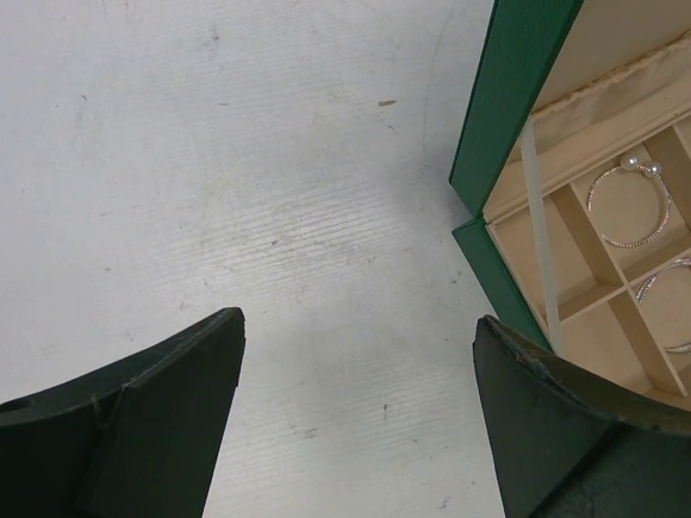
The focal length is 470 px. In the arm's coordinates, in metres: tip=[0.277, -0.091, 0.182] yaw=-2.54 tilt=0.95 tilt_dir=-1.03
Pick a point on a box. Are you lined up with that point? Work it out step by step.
Box: pixel (633, 67)
Where the gripper would land if lowered straight down: (347, 310)
Gap right in the image ≈ 0.118 m
Gap up in the image ≈ 0.108 m
Image right, in the arm's axes = (cos(yaw), sin(yaw)) = (cos(-2.54), sin(-2.54)) = (-0.824, -0.566)
Image up, in the arm's axes = (-sin(yaw), cos(yaw)) = (0.566, -0.824)
Move = gap right * image right + gap up * image up = 0.118 * (-0.824, -0.566) + 0.108 * (0.566, -0.824) = (-0.036, -0.156) m
Goal = tip + move = (0.277, -0.091) + (-0.036, -0.156) = (0.241, -0.247) m
Distance to move = sqrt((-0.036)^2 + (-0.156)^2) = 0.160 m
Lined up (within 0.02 m)? 0.160 >= 0.02, so no
